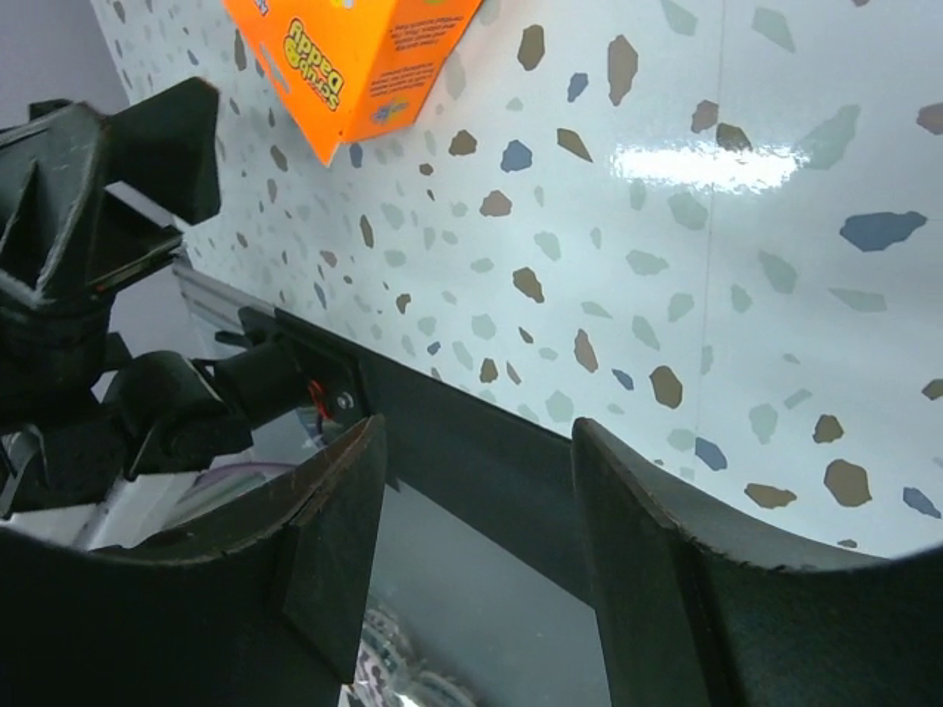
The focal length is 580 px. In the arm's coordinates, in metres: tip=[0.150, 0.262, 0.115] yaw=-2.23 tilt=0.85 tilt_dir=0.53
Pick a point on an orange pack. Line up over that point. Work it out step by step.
Orange pack: at (351, 65)
Going straight down, the gripper lands at: (692, 300)
Offset right in the image ≈ -0.133 m
Offset up in the image ≈ 0.069 m
Image right, in the arm's axes = (cos(yaw), sin(yaw)) = (cos(-2.23), sin(-2.23)) = (-0.612, -0.790)
Image up, in the arm's axes = (-sin(yaw), cos(yaw)) = (0.790, -0.612)
Move = offset right * image right + offset up * image up = -0.133 * (-0.612, -0.790) + 0.069 * (0.790, -0.612) = (0.136, 0.063) m
Target = tip + move = (0.150, 0.262) + (0.136, 0.063) = (0.286, 0.325) m
Length of the move = sqrt(0.136^2 + 0.063^2) = 0.150 m
Already lined up (within 0.02 m)? 0.150 >= 0.02, so no
